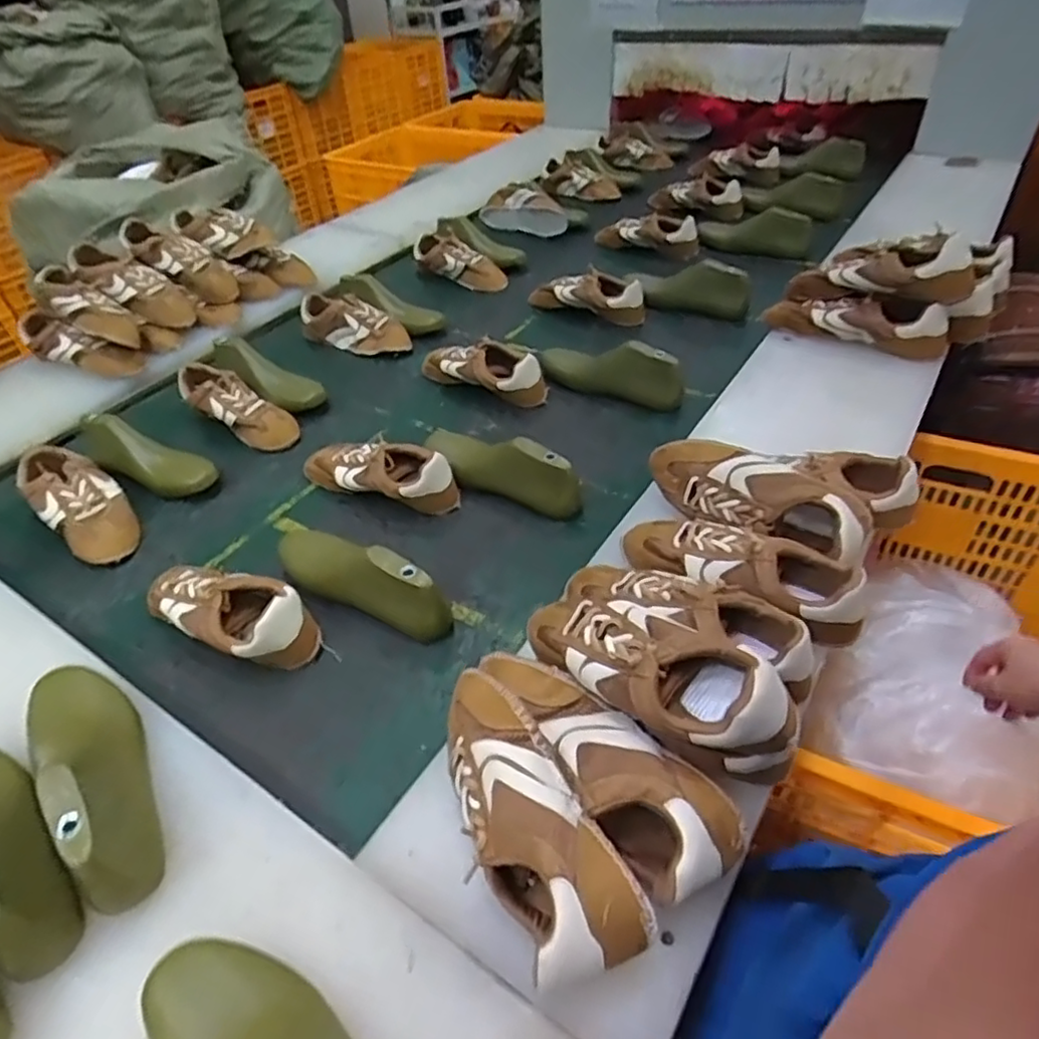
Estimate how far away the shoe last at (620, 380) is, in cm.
102.1
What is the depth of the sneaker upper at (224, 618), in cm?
70.5
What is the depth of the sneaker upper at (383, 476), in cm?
86.9
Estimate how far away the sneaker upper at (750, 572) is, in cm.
63.3
